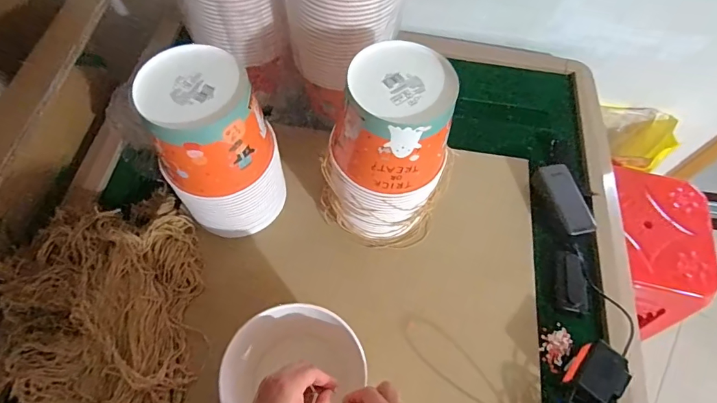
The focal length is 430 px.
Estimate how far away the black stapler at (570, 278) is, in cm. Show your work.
Opposite edges: (569, 251), (572, 312)
Actual span ~ 9.8 cm
Apparent span = sqrt((572 - 569)**2 + (312 - 251)**2) = 61 px
Depth = focal length * actual span / apparent span = 430 * 9.8 / 61 = 69.1 cm
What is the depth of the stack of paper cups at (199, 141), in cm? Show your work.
Opposite edges: (174, 46), (251, 234)
Actual span ~ 29.1 cm
Apparent span = sqrt((251 - 174)**2 + (234 - 46)**2) = 203 px
Depth = focal length * actual span / apparent span = 430 * 29.1 / 203 = 61.6 cm
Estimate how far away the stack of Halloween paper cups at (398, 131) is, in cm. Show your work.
Opposite edges: (422, 44), (365, 244)
Actual span ~ 29.5 cm
Apparent span = sqrt((422 - 365)**2 + (244 - 44)**2) = 208 px
Depth = focal length * actual span / apparent span = 430 * 29.5 / 208 = 61.0 cm
